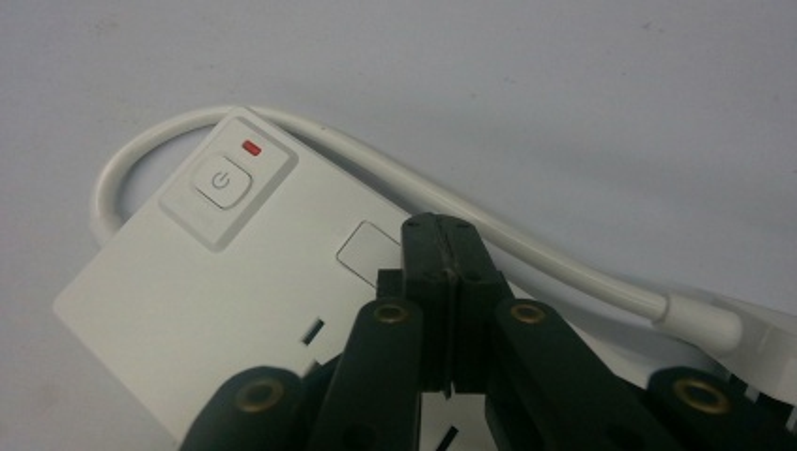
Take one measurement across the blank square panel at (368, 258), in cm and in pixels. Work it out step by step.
Physical span ≈ 1.4 cm
Edge pixels: (357, 274), (387, 235)
Span in the image = √((387 − 357)² + (274 − 235)²) = 49 px
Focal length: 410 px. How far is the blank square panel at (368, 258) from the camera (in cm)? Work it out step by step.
Depth = focal length × physical span / span in the image = 410 × 1.4 / 49 = 11.7 cm
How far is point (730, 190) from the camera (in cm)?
13.7
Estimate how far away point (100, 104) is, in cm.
17.3
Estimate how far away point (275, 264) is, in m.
0.12
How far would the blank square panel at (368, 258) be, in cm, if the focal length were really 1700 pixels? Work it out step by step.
Depth = focal length × physical span / span in the image = 1700 × 1.4 / 49 = 48.6 cm
